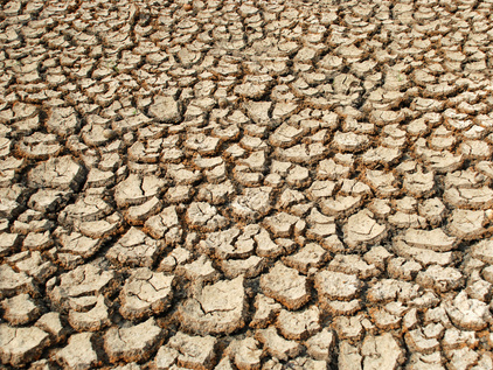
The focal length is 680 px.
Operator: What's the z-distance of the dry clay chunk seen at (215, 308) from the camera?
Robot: approx. 118.6 centimeters
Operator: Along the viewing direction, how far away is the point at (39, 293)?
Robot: approx. 120.2 centimeters
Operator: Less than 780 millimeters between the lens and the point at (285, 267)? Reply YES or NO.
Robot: NO
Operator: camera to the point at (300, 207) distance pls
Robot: approx. 136.0 centimeters
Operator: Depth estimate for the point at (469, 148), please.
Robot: approx. 146.7 centimeters
